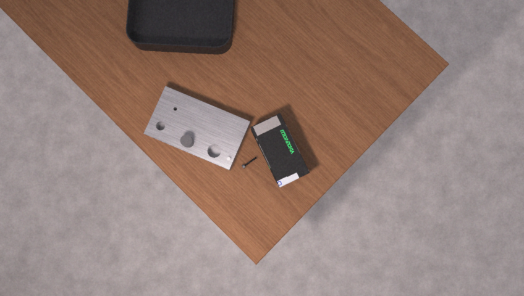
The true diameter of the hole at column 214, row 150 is 0.028m.
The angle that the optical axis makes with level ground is 84°.
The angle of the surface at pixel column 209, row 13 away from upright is 90°.
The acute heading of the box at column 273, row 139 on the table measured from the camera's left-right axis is 64°.
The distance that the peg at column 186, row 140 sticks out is 0.027m.
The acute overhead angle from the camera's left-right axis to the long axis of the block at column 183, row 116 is 23°.
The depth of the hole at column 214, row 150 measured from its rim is 0.030m.
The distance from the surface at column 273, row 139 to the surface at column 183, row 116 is 0.192m.
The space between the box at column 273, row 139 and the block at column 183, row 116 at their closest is 0.007m.
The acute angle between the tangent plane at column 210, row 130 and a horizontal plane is 0°.
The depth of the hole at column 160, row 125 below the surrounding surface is 0.028m.
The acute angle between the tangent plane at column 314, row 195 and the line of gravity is 90°.
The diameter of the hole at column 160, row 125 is 0.019m.
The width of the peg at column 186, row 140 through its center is 0.023m.
